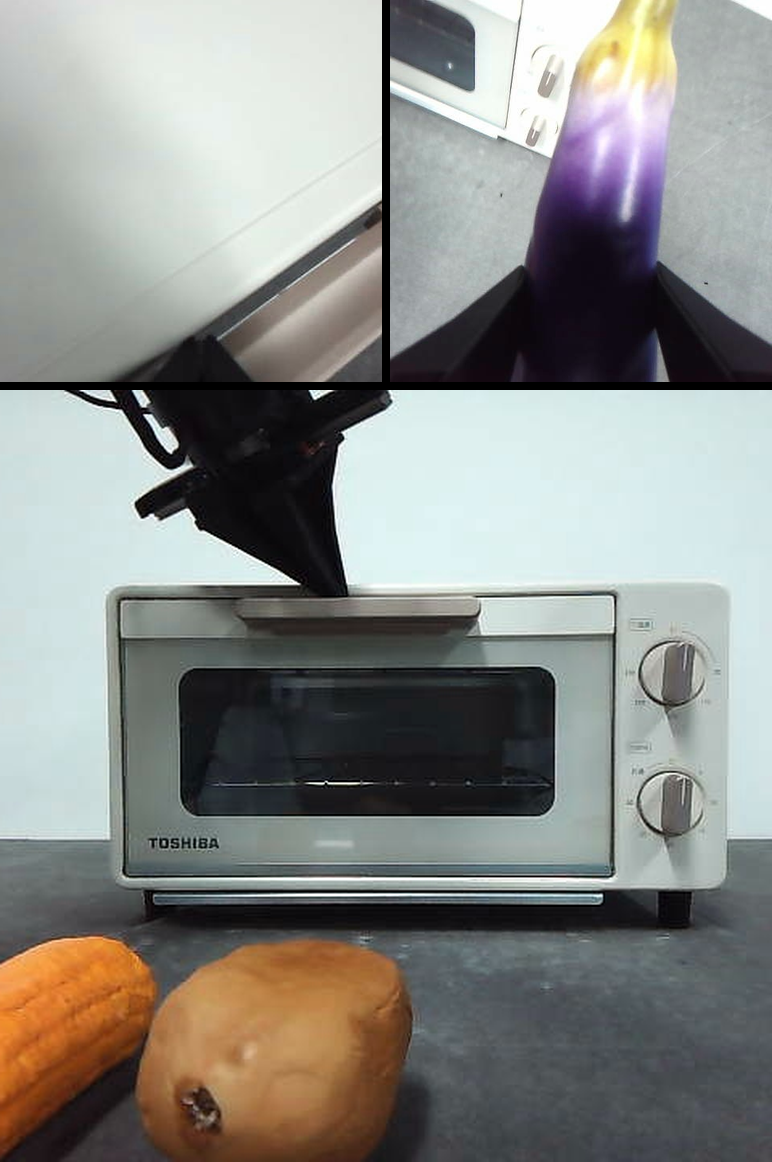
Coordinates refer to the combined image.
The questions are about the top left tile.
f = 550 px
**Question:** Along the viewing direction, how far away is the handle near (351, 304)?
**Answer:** Roughly 13.6cm.

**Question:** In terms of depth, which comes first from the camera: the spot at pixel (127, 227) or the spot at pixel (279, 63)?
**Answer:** The spot at pixel (127, 227).

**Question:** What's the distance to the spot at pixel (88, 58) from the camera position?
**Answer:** Roughly 13.7cm.

